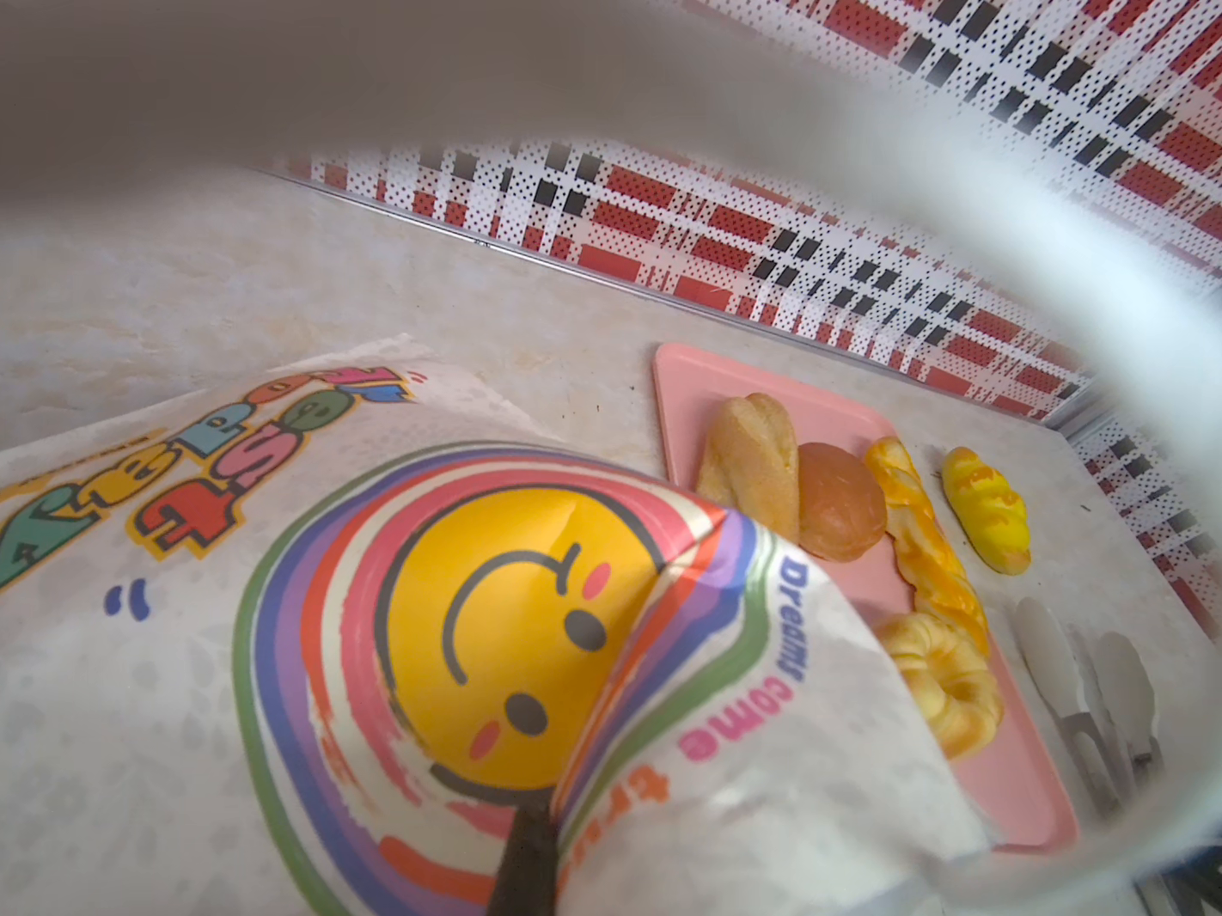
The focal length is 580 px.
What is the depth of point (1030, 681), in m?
0.463
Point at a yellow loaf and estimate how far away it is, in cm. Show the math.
Location: (991, 509)
Opposite edges: (957, 448), (1023, 570)
Size in the image = sqrt((1023 - 957)^2 + (570 - 448)^2) = 139 px
Physical size: about 12.2 cm
Depth = focal length * physical size / size in the image = 580 * 12.2 / 139 = 50.9 cm
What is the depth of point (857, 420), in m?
0.581
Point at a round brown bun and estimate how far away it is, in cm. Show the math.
Location: (842, 499)
Opposite edges: (842, 449), (842, 561)
Size in the image = 561 - 449 = 112 px
Physical size: about 8.2 cm
Depth = focal length * physical size / size in the image = 580 * 8.2 / 112 = 42.5 cm
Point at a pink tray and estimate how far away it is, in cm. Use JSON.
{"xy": [1008, 775], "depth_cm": 39.4}
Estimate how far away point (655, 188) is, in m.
0.563
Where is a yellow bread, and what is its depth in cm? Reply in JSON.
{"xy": [950, 681], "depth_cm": 37.2}
